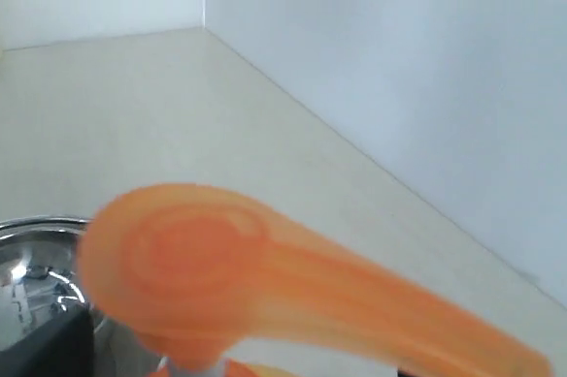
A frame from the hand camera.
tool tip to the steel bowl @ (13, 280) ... 30.5 cm.
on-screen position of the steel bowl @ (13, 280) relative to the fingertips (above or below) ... Above.
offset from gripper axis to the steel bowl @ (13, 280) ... Left 18.1 cm; down 10.3 cm.
